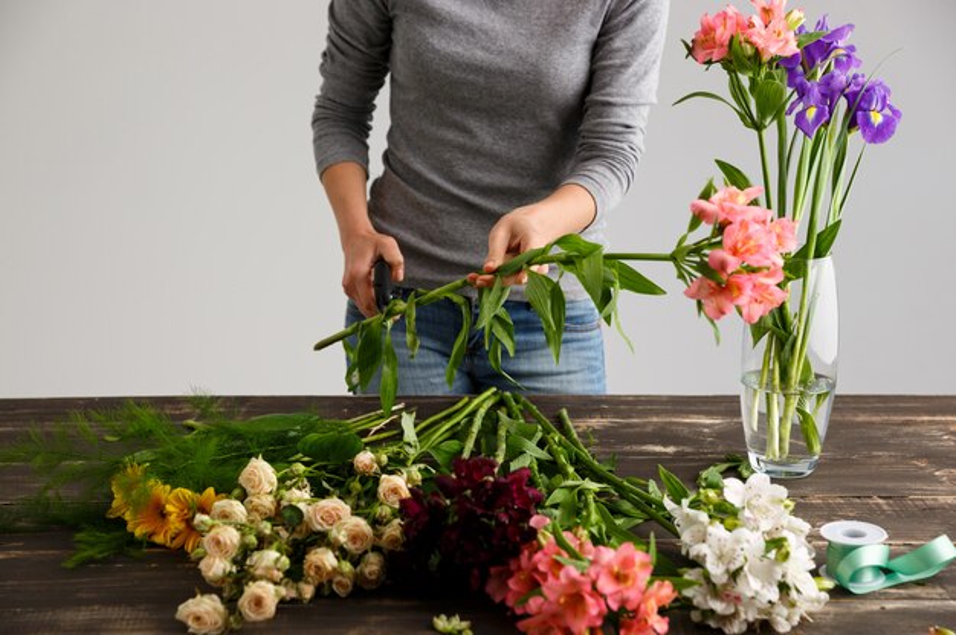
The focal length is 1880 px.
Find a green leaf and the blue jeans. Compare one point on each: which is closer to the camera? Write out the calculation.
Green leaf: at (388, 373), depth ≈ 214.2 cm
Blue jeans: at (477, 362), depth ≈ 272.9 cm
Comparison: 214.2 < 272.9
Closer to the camera: green leaf
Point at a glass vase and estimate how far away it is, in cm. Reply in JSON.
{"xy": [791, 374], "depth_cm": 220.2}
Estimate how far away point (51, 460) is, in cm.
216.5
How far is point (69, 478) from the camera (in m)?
2.126
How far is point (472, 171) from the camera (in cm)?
277.1
